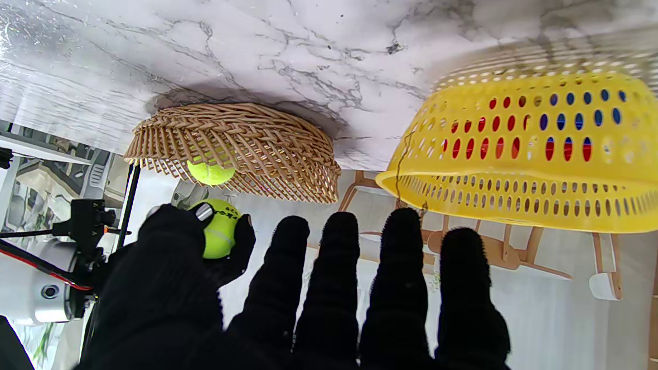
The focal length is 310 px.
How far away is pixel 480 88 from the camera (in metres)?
0.186

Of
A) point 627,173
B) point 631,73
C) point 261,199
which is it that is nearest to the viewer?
point 627,173

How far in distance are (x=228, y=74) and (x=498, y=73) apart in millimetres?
198

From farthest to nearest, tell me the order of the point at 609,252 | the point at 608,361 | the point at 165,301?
the point at 609,252
the point at 608,361
the point at 165,301

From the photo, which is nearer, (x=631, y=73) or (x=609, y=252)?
(x=631, y=73)

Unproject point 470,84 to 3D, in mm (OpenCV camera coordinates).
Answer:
(88, -62, 194)

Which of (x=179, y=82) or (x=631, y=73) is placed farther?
(x=179, y=82)

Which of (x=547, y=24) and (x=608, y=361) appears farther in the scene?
(x=608, y=361)

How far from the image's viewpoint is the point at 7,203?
8.119 ft

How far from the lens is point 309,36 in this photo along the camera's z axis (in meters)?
0.184

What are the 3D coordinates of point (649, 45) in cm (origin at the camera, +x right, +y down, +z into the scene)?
(14.7, -6.4, 14.4)

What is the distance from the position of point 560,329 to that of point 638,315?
0.454 ft

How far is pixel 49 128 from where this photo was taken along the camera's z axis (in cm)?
69.4

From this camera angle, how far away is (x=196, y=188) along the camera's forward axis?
108.0 cm

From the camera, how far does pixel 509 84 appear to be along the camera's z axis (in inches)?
6.94

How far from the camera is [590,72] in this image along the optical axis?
0.541ft

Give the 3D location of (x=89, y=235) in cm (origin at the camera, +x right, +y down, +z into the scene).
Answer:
(-23.4, 5.0, 28.5)

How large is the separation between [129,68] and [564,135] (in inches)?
13.12

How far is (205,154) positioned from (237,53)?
0.326 ft

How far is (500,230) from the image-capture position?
2.132 feet

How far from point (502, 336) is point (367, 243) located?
63.7 cm

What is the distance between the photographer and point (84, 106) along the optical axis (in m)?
0.440
